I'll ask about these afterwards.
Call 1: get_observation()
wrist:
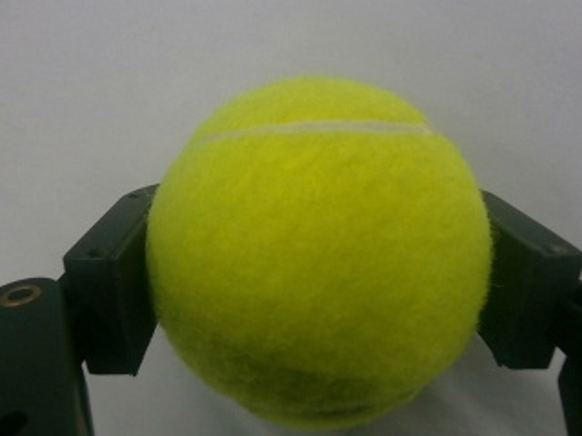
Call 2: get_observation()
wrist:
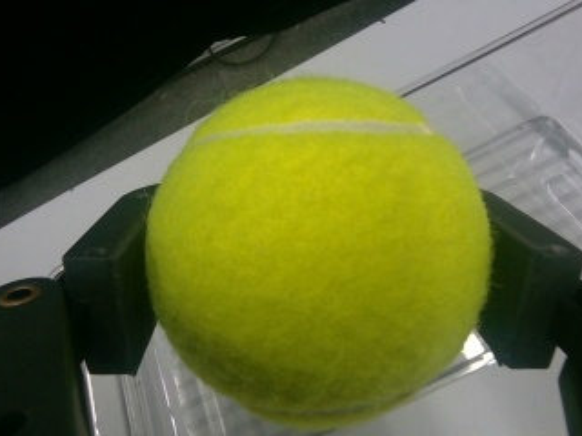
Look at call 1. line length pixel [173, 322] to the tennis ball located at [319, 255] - 30 millimetres
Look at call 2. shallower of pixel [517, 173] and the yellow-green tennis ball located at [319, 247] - The yellow-green tennis ball located at [319, 247]
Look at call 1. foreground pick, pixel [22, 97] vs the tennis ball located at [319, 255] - The tennis ball located at [319, 255]
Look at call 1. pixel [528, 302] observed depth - 75 millimetres
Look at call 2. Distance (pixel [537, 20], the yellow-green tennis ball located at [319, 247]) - 270 millimetres
